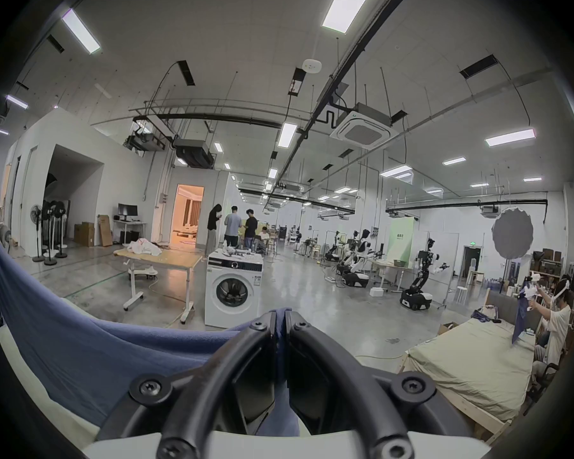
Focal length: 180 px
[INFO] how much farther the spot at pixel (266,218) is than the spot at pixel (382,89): 4.72 meters
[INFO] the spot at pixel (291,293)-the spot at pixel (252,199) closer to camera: The spot at pixel (291,293)
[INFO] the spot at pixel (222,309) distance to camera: 1.78 meters
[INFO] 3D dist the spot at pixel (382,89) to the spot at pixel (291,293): 5.60 meters
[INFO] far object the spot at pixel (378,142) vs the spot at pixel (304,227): The spot at pixel (304,227)
